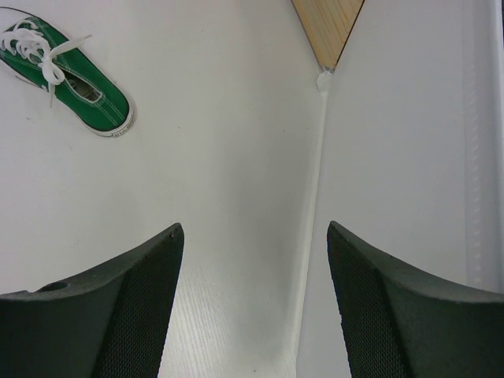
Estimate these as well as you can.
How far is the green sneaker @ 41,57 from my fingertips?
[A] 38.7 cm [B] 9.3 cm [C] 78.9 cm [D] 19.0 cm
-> A
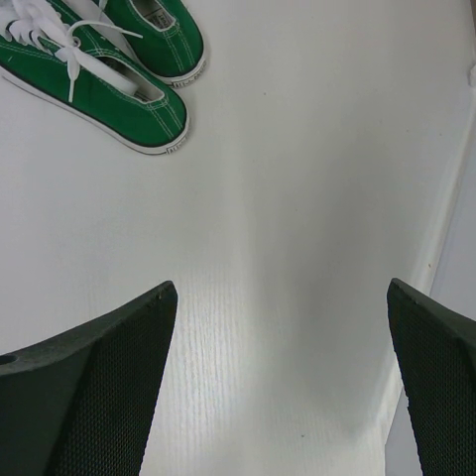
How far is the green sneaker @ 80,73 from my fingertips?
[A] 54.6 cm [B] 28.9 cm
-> B
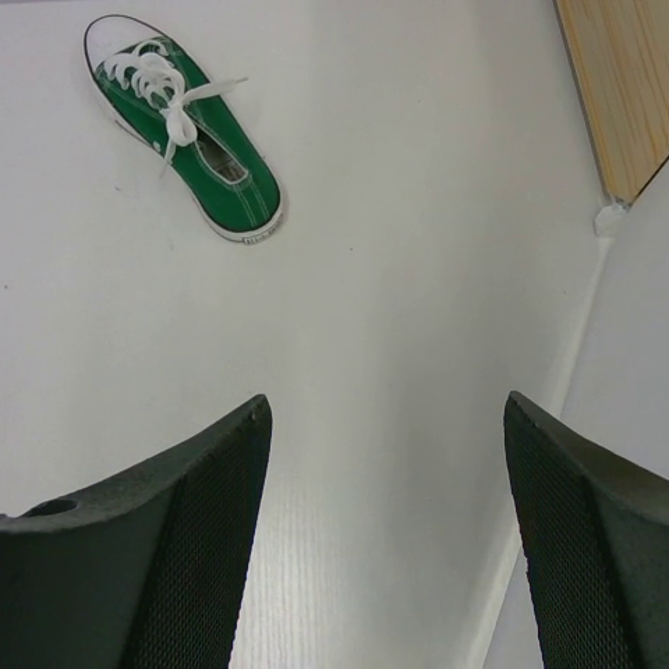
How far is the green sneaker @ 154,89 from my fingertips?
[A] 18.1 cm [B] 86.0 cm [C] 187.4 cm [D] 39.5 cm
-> D
